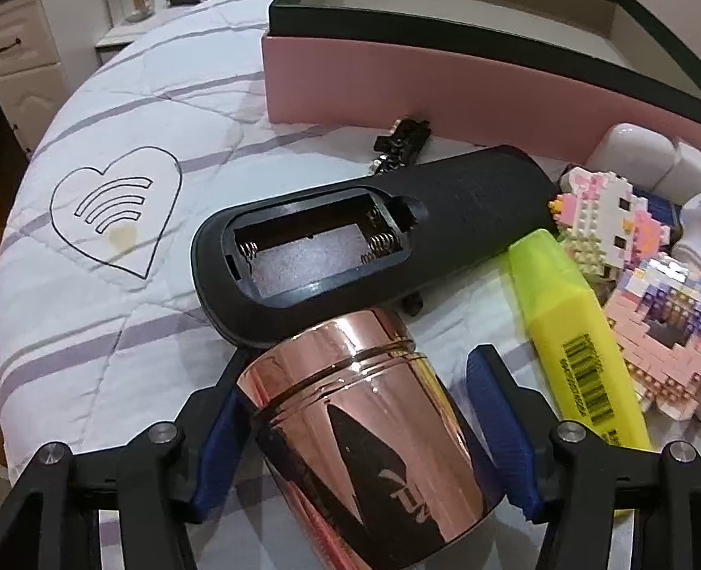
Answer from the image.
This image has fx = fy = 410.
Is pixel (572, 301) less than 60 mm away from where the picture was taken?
no
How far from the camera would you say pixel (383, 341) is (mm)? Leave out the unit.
90
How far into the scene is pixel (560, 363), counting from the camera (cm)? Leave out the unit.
11.6
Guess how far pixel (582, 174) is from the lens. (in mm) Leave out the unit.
139
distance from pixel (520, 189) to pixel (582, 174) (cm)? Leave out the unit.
2.8
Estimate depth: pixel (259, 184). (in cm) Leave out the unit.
15.6
